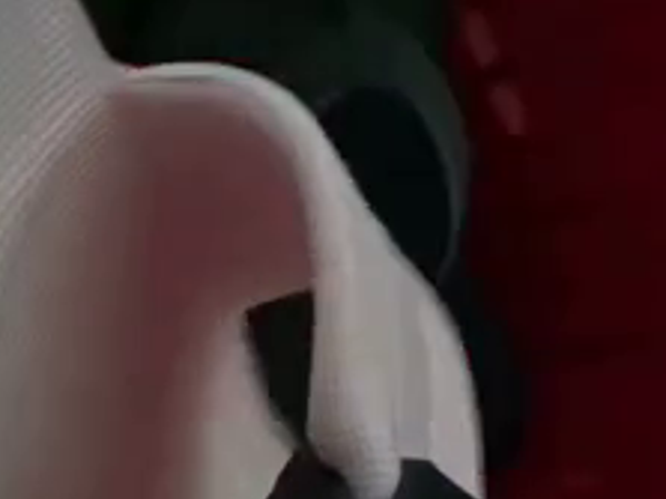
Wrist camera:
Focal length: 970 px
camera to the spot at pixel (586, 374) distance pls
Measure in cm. 46.3
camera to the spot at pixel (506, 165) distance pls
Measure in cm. 45.4
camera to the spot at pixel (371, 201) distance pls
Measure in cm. 32.2
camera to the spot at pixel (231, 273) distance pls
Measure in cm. 15.1
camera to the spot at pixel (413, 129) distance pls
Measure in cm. 32.3
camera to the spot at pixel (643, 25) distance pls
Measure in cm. 39.1
